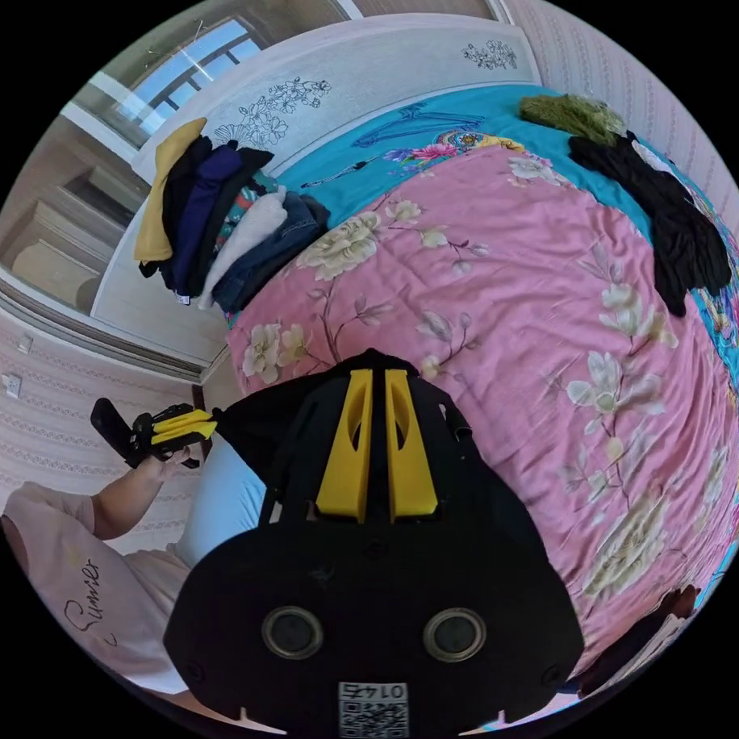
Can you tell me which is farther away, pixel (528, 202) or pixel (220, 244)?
pixel (220, 244)
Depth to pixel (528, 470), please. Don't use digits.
twenty-three centimetres
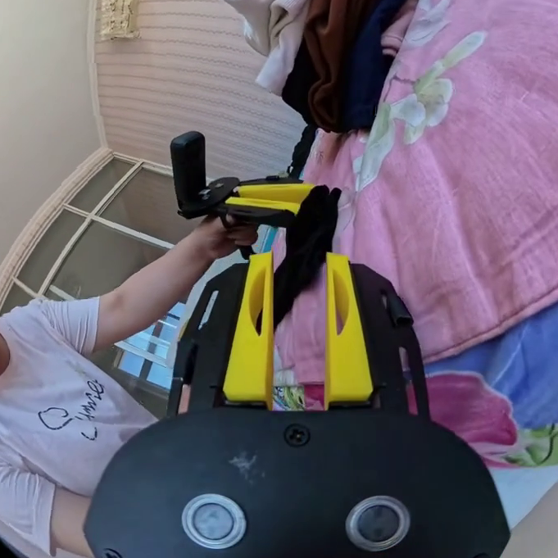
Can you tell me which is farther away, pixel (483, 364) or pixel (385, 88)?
pixel (385, 88)
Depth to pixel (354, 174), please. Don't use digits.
nineteen centimetres
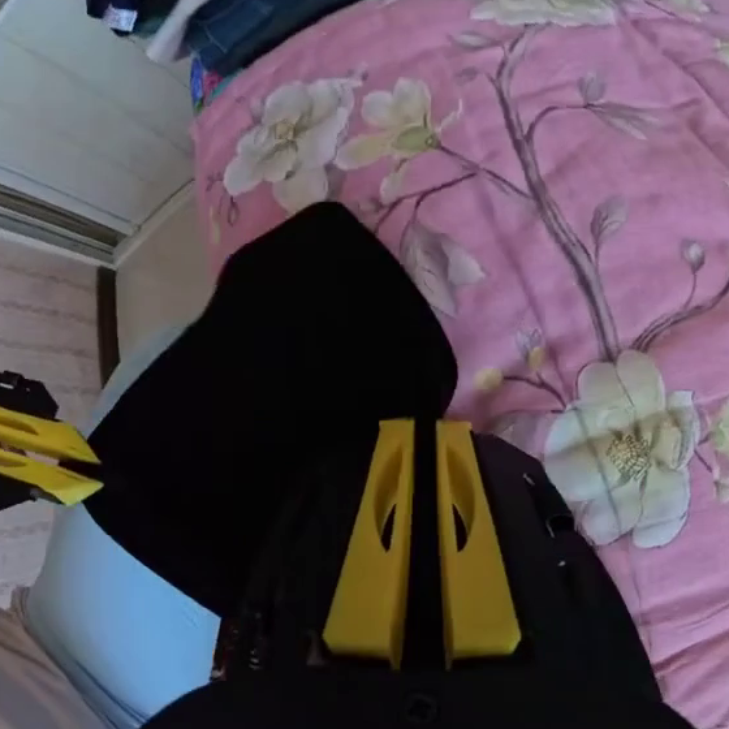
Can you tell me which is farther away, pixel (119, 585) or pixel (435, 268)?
pixel (119, 585)
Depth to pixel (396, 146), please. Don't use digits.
twenty-two centimetres
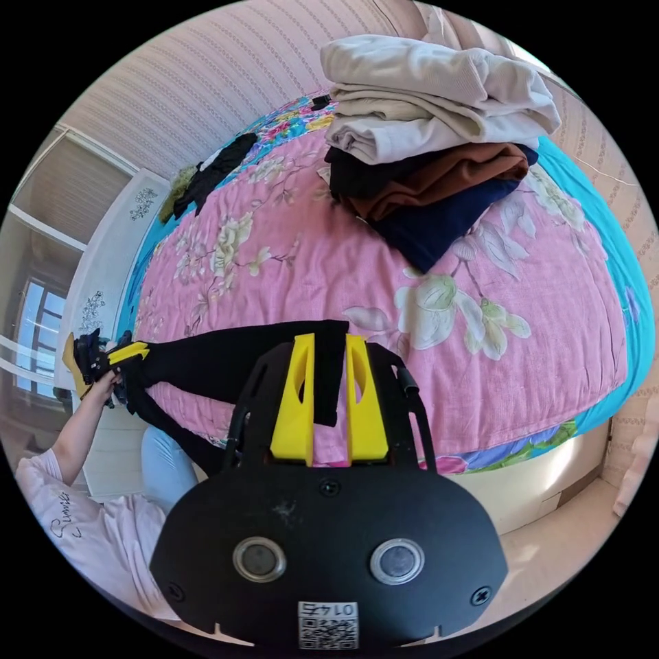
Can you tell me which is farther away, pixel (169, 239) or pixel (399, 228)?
pixel (169, 239)
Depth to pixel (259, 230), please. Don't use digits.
thirty-five centimetres
